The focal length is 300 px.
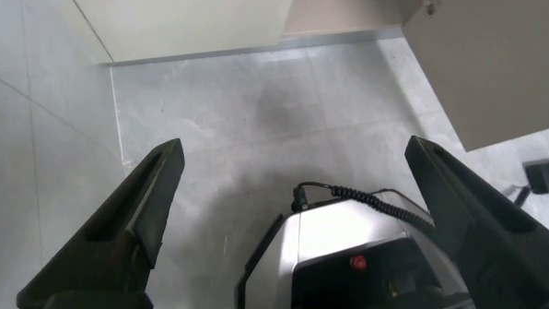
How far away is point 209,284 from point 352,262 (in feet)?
1.18

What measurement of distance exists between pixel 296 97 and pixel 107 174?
1.716ft

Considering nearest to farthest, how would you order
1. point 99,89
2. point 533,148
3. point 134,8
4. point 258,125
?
point 134,8 < point 99,89 < point 258,125 < point 533,148

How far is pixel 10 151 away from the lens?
318 millimetres

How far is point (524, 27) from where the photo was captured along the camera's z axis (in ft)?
1.91

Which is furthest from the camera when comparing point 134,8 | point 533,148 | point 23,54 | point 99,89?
point 533,148

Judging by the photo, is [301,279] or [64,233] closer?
[64,233]

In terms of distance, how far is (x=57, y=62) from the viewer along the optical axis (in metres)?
0.46

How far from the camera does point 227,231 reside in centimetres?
74.9

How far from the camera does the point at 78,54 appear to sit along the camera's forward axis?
0.56 meters

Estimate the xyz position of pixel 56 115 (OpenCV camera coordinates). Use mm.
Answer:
(-319, -56, 436)

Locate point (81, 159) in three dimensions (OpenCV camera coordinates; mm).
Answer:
(-321, 8, 494)

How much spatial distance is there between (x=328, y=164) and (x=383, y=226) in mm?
297

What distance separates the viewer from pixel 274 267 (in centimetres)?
52.2

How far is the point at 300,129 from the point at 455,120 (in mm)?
408

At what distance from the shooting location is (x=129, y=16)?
545 mm

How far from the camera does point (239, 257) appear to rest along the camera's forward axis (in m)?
0.74

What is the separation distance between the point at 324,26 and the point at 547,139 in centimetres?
89.0

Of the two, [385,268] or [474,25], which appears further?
[474,25]

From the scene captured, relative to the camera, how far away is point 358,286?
0.53 metres

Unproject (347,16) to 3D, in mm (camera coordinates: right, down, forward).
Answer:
(186, -353, 776)

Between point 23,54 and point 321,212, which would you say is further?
point 321,212
